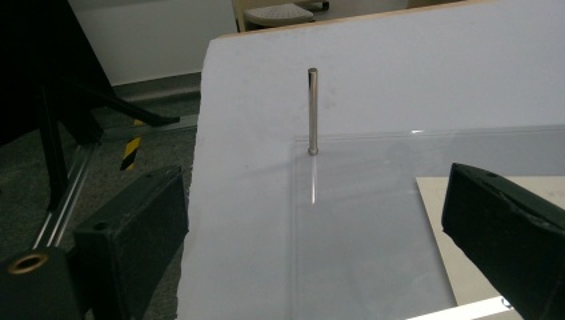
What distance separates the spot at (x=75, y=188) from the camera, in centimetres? About 107.8 cm.
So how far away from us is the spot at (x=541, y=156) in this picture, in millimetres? About 204 mm.
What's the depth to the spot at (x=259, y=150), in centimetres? About 23.4 cm.
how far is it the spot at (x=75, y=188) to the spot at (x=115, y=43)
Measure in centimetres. About 64.0 cm.
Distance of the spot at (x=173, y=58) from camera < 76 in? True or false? True.
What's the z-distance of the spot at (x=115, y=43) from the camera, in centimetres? About 124.8 cm.
